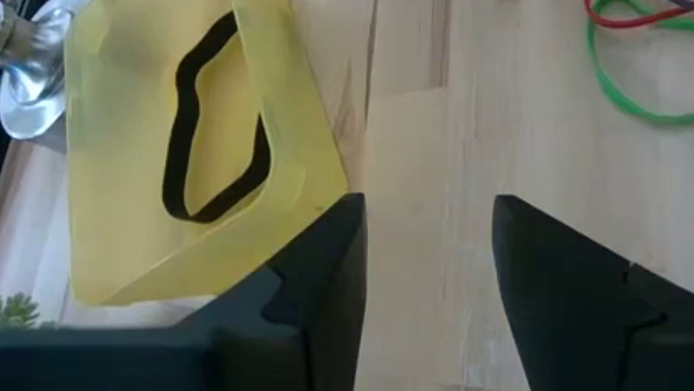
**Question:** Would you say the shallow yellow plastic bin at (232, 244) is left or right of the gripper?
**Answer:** Left!

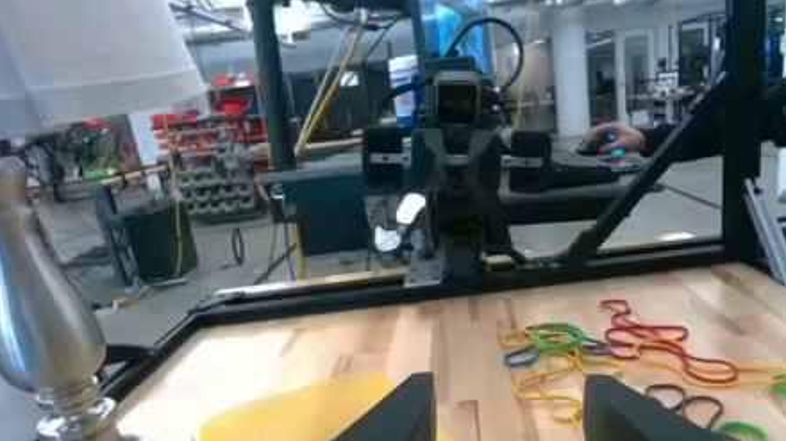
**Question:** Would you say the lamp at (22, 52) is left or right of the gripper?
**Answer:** Left!

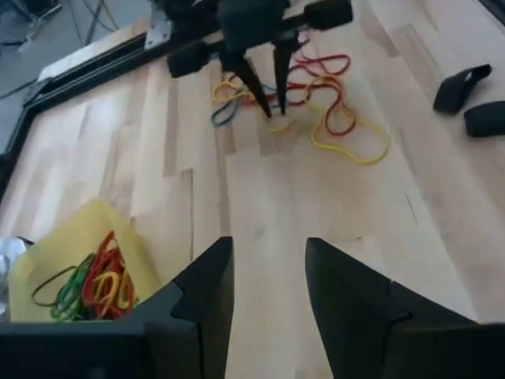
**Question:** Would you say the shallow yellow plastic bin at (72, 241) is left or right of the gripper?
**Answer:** Left!

